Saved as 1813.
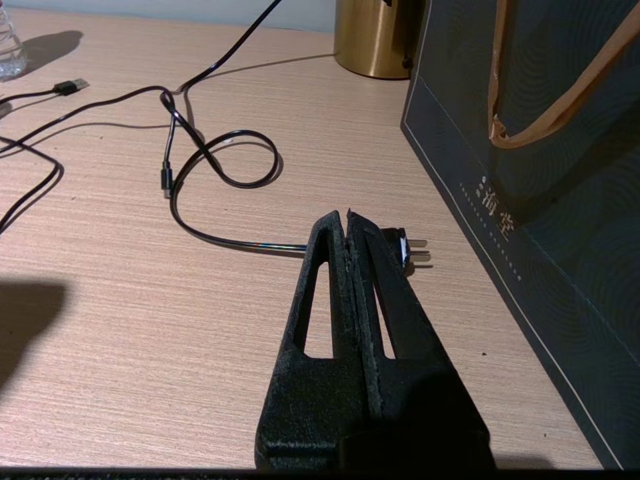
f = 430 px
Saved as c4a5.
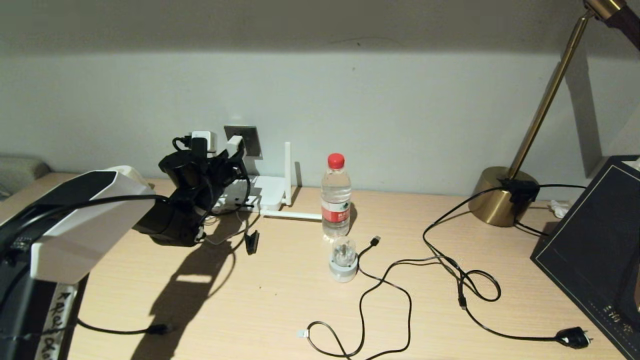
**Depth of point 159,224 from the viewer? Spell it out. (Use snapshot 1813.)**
thirty-two centimetres

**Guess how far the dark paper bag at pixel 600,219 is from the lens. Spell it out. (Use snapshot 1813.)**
twenty centimetres

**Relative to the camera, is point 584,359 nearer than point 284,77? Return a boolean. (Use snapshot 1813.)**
true

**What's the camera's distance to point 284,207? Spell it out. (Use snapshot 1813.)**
thirty-four centimetres

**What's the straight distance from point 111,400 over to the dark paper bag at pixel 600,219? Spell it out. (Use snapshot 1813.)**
twenty-six centimetres

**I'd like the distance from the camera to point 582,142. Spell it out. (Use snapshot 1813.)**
twenty-one centimetres

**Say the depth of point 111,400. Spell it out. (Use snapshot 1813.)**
twenty-three centimetres

